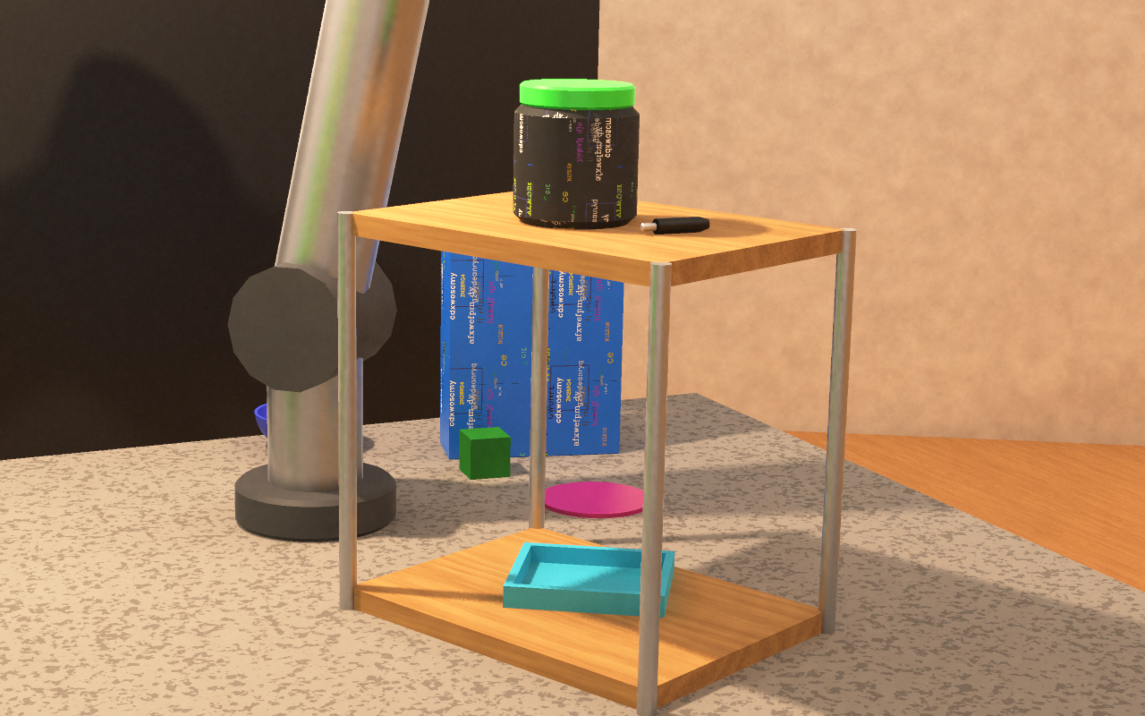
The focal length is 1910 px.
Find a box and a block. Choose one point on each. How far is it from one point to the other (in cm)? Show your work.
Box: pixel (503, 356), depth ≈ 180.1 cm
Block: pixel (484, 453), depth ≈ 174.6 cm
Difference in the image plane ≈ 9.0 cm
Depth difference = 180.1 - 174.6 = 5.5 cm
Distance = √(difference in the image plane² + depth difference²) = √(9.0² + 5.5²) = 10.5 cm
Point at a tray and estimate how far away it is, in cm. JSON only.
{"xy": [581, 579], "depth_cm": 142.8}
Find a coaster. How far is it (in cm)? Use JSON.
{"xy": [594, 499], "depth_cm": 168.1}
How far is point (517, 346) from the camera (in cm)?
180.1
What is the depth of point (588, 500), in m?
1.678
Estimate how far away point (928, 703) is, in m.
1.259
